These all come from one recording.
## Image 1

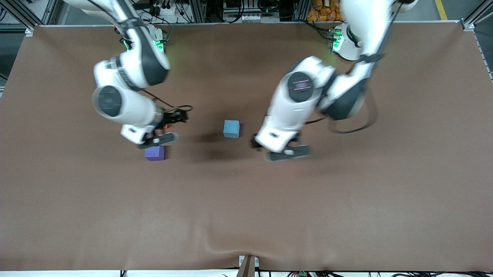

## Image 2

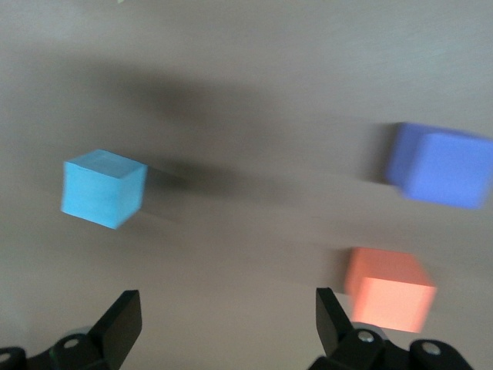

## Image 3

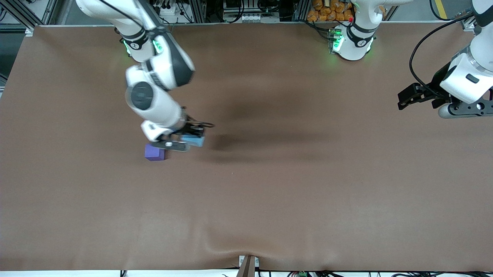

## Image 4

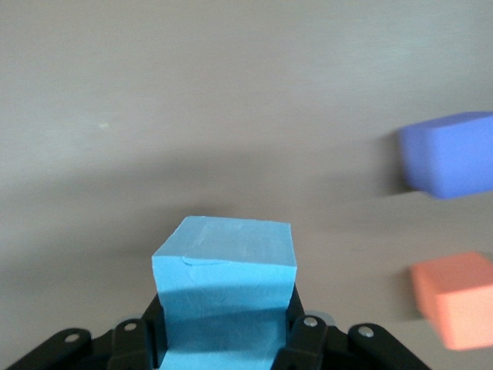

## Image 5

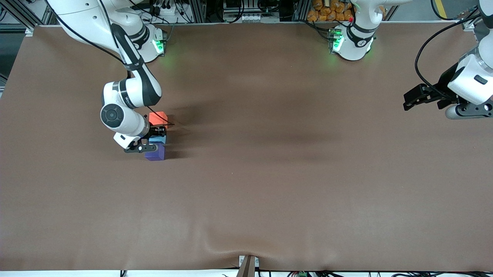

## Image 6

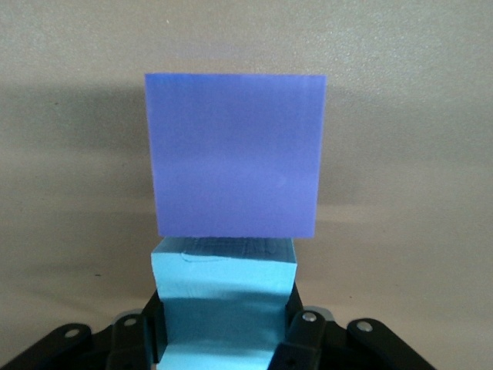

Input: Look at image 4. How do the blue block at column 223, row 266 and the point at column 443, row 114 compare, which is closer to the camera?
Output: the blue block at column 223, row 266
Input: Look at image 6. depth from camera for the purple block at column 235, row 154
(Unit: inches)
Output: about 3.8 in
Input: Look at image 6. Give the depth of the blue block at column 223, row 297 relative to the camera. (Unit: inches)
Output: about 5.1 in
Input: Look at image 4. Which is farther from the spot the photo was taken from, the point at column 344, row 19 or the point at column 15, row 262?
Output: the point at column 15, row 262
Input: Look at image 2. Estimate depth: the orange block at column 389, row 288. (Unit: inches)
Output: about 11.8 in
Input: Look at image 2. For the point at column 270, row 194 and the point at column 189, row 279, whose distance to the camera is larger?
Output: the point at column 189, row 279
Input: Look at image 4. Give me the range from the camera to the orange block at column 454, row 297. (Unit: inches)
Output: about 10.4 in
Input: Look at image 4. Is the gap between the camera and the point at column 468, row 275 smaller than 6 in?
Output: no
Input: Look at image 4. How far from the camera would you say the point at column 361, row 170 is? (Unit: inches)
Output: about 11.9 in
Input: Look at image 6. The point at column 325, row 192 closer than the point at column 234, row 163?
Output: no
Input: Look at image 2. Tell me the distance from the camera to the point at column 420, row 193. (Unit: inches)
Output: about 10.1 in
